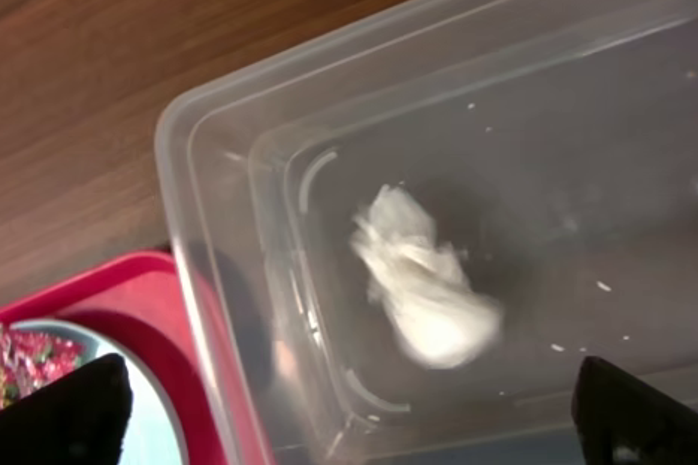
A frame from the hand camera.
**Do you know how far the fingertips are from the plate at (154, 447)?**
About 24.3 cm from the plate at (154, 447).

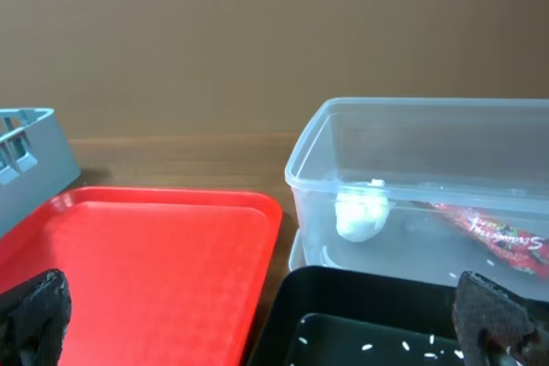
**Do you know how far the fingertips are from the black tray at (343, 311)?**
About 23.3 cm from the black tray at (343, 311).

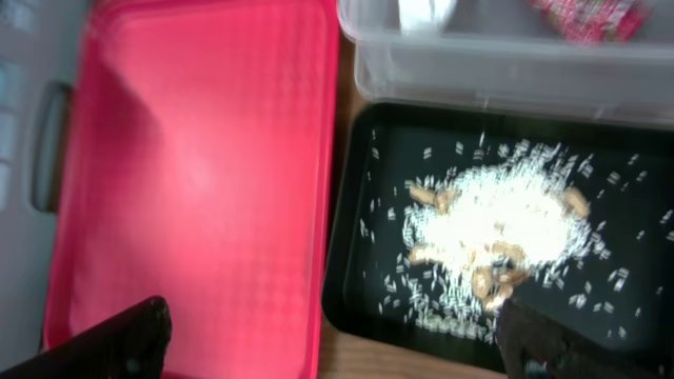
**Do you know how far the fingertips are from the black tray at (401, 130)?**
About 23.2 cm from the black tray at (401, 130).

